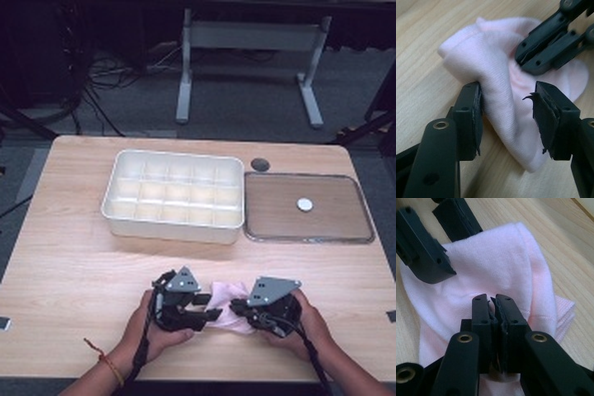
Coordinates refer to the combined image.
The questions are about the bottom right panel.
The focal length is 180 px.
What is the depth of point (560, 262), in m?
0.149
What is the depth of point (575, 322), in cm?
12.2
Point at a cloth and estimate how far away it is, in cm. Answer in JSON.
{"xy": [499, 260], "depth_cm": 9.2}
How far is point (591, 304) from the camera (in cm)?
13.2
